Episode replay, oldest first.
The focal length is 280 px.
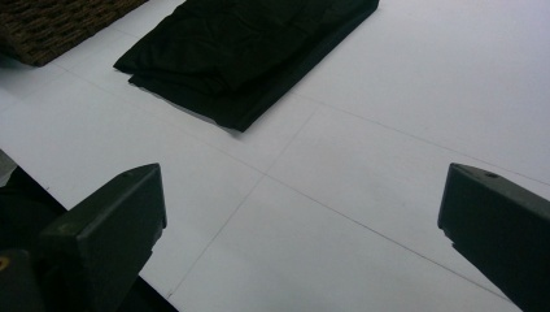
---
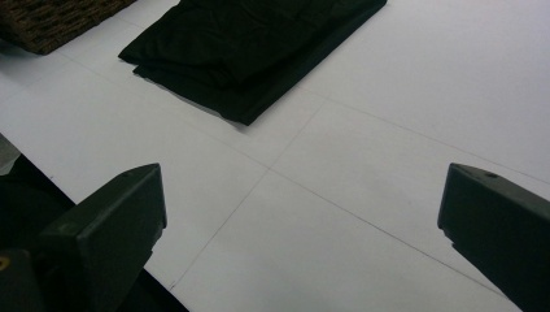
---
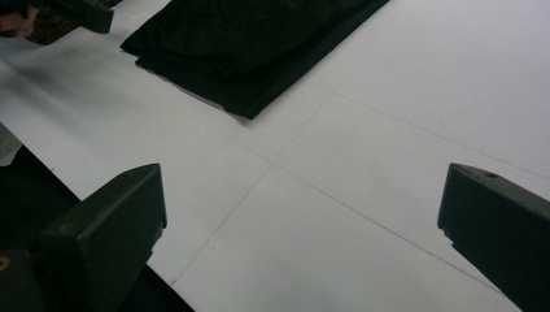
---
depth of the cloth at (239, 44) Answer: 28.0 centimeters
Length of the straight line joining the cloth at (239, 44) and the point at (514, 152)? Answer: 25.1 centimeters
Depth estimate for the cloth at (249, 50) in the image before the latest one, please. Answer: 28.8 centimeters
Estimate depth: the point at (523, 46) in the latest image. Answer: 27.9 centimeters
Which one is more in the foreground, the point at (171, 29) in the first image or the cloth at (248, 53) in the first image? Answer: the cloth at (248, 53) in the first image
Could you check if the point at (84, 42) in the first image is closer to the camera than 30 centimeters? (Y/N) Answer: N
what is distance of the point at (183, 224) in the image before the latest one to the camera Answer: 20.4 centimeters
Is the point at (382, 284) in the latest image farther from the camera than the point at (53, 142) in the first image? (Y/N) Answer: N
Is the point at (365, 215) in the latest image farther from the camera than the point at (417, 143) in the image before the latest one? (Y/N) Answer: N
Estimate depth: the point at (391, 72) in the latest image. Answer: 27.1 centimeters
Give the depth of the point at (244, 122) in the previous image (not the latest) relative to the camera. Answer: 24.6 centimeters
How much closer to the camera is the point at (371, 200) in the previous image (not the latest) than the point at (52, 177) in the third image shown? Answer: 3.7 centimeters
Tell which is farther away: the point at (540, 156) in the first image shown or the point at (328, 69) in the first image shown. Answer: the point at (328, 69) in the first image shown
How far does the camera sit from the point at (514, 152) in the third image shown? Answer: 21.0 centimeters
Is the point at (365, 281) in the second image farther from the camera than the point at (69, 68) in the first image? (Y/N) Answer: N
